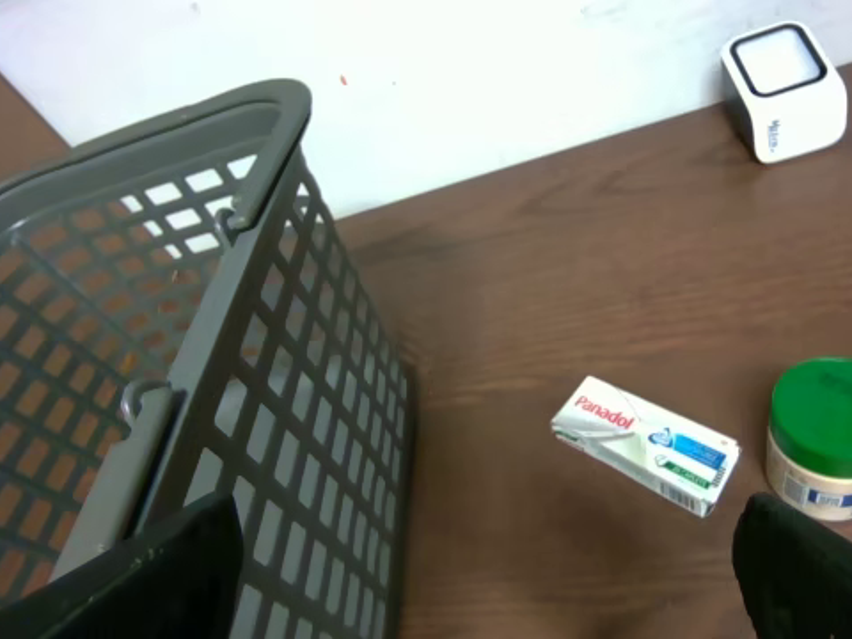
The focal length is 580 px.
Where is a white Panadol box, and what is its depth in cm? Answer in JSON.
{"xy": [659, 446], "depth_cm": 38.5}
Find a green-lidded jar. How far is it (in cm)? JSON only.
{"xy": [836, 419], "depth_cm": 30.6}
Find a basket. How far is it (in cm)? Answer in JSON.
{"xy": [142, 348], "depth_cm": 47.7}
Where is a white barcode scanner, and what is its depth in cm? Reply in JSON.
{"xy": [787, 91], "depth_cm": 54.3}
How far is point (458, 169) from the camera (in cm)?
72.8
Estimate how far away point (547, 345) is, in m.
0.513
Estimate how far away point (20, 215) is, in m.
0.402
